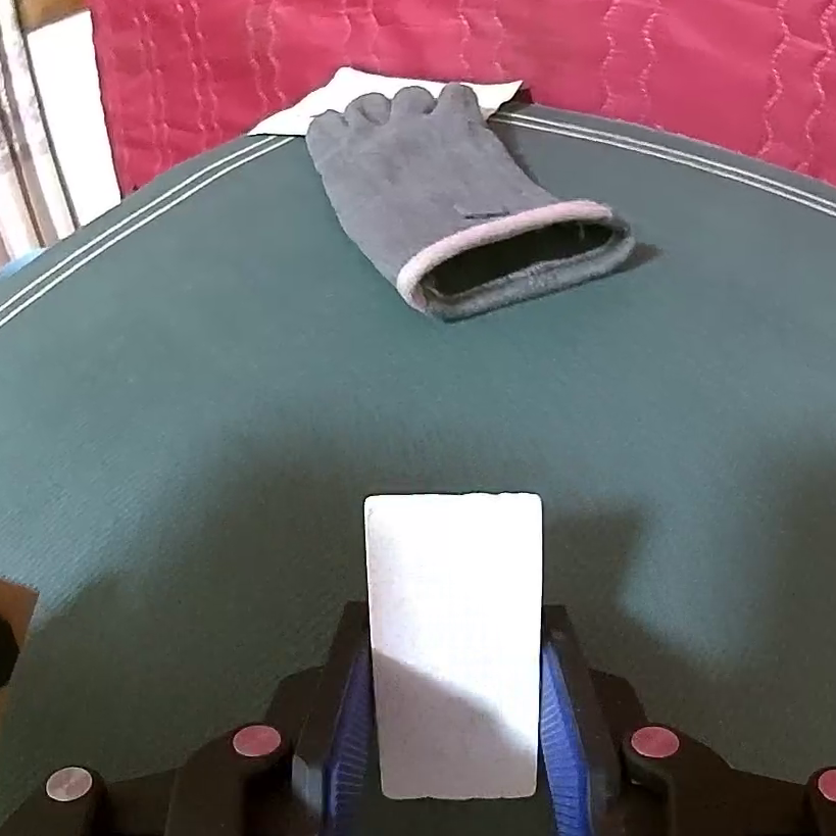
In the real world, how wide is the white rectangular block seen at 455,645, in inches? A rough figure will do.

1 inch

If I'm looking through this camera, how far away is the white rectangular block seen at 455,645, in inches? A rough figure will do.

4 inches

